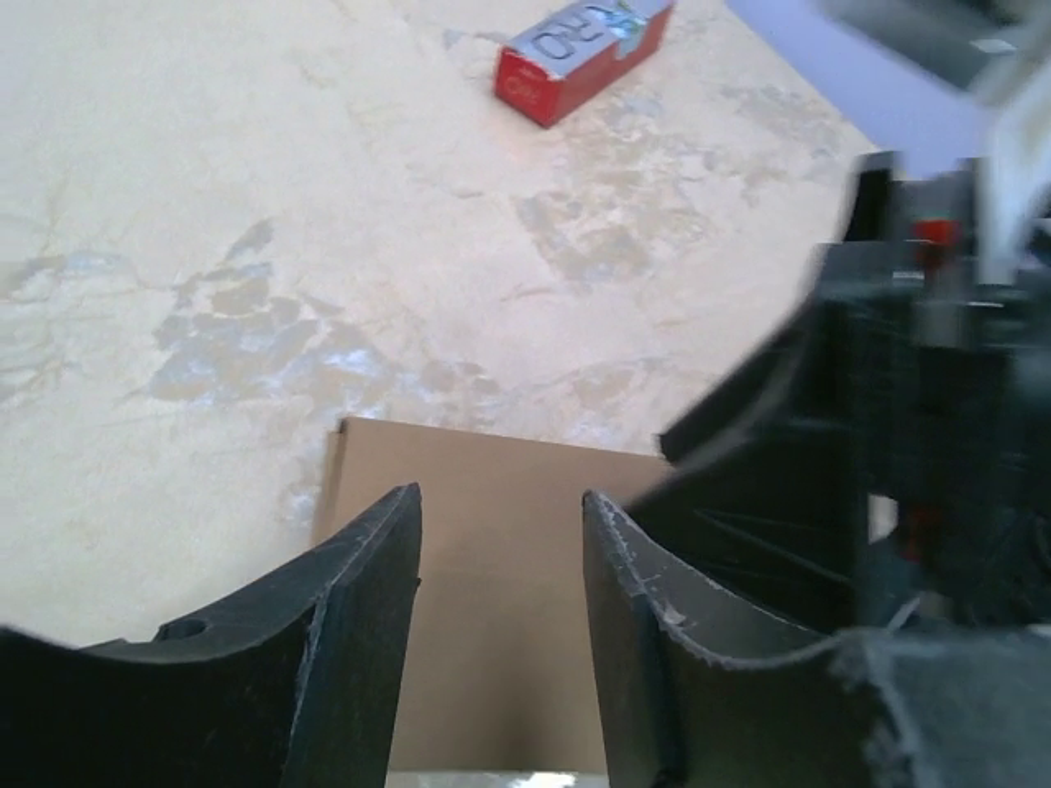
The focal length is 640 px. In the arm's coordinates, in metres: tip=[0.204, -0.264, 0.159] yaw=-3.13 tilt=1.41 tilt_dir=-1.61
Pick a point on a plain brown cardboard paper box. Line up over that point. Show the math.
Plain brown cardboard paper box: pixel (498, 688)
Spot straight below the gripper: (438, 605)
Error right in the image: about 0.022 m
Error up in the image: about -0.026 m
Image right, in the arm's axes = (cos(yaw), sin(yaw)) = (cos(-3.13), sin(-3.13)) = (-1.000, -0.012)
Image up, in the arm's axes = (-sin(yaw), cos(yaw)) = (0.012, -1.000)
Move = error right * image right + error up * image up = 0.022 * (-1.000, -0.012) + (-0.026) * (0.012, -1.000) = (-0.022, 0.026) m
New position = tip + move = (0.204, -0.264) + (-0.022, 0.026) = (0.182, -0.238) m
Distance to move = sqrt((-0.022)^2 + 0.026^2) = 0.034 m
Lined up before the move (within 0.02 m)? 0.034 >= 0.02, so no
